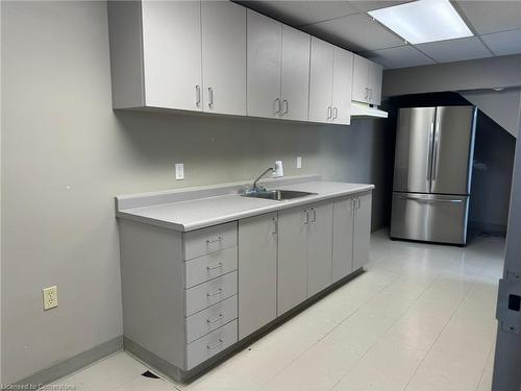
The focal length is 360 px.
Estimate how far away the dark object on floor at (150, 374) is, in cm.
202.3
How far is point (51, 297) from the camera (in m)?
1.923
